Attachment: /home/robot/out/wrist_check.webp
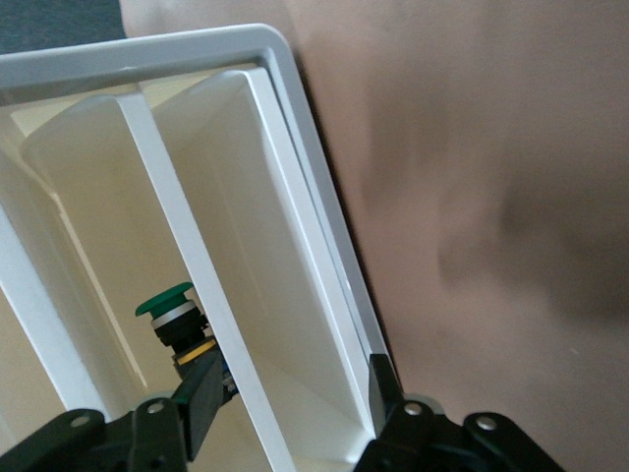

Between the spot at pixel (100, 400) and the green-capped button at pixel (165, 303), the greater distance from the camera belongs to the green-capped button at pixel (165, 303).
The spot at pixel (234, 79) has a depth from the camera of 8.2 in.
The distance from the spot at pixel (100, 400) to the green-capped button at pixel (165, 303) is 3.5 in.
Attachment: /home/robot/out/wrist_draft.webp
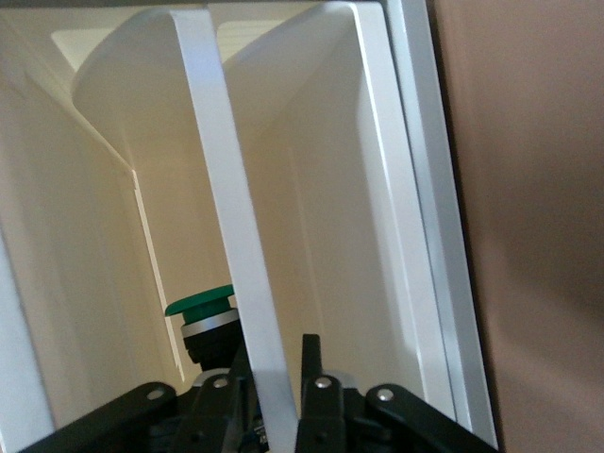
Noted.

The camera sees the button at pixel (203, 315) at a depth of 7.2 in.
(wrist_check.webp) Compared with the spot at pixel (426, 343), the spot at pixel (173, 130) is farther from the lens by 3.0 in.
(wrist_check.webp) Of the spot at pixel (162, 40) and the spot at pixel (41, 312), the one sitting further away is the spot at pixel (162, 40).
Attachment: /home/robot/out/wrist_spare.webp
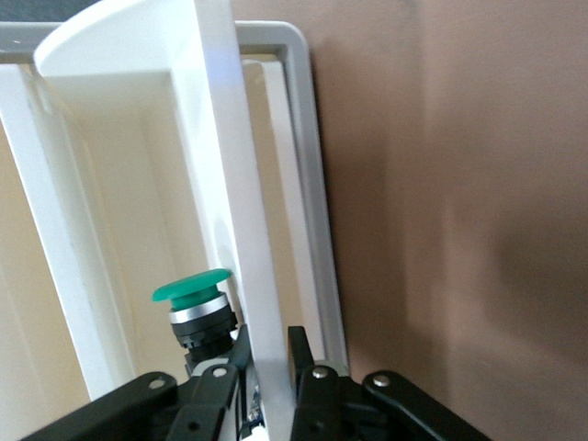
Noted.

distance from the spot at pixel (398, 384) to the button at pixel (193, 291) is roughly 3.6 in
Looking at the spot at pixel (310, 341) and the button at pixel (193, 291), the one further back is the spot at pixel (310, 341).
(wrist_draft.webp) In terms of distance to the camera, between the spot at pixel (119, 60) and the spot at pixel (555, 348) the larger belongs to the spot at pixel (119, 60).
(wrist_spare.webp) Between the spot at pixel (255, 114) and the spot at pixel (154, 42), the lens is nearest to the spot at pixel (154, 42).
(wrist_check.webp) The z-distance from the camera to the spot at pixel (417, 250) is 7.4 in.
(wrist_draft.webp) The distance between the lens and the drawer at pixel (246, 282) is 5.0 in.
